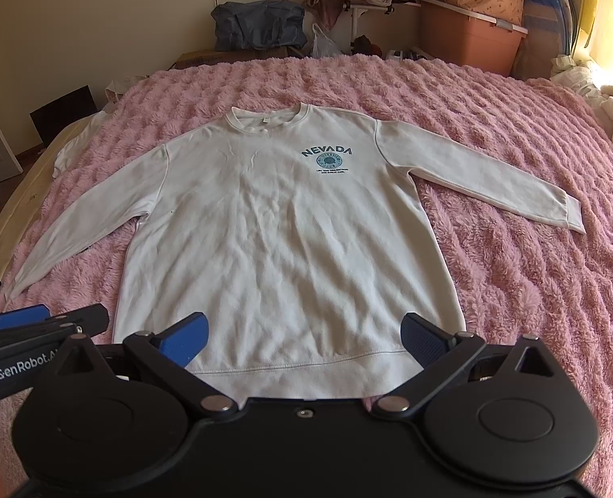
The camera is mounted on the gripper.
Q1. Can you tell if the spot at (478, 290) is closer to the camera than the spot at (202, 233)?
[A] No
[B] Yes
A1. B

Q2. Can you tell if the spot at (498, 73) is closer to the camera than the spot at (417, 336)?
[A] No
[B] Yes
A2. A

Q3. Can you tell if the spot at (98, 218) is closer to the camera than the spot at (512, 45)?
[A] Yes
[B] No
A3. A

